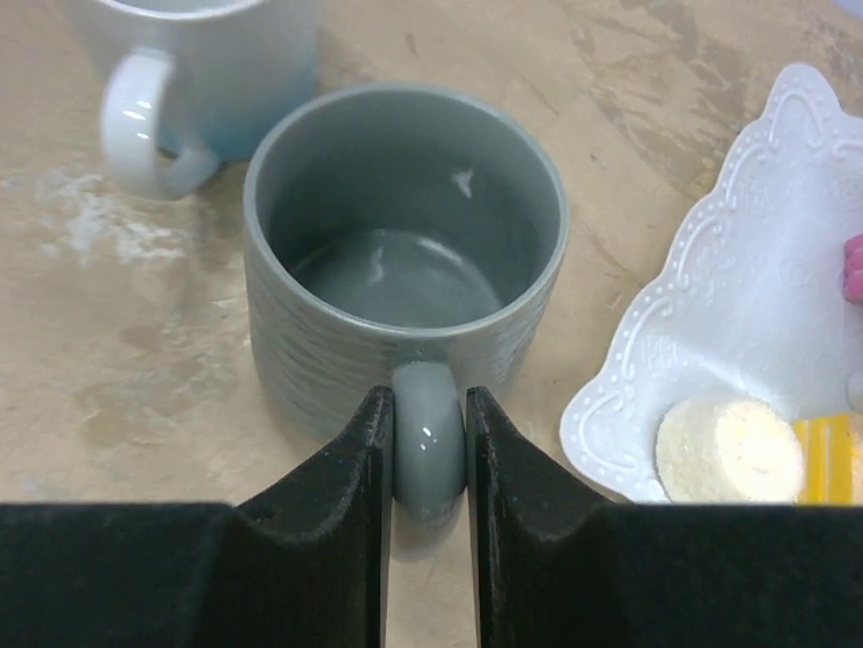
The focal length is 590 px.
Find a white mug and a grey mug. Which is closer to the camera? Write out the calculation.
White mug: pixel (207, 62), depth: about 18.5 cm
Grey mug: pixel (404, 198), depth: about 21.6 cm
Depths: 18.5 < 21.6
Closer to the camera: white mug
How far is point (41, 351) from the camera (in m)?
0.220
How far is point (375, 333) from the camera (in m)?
0.142
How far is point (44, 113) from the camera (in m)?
0.244
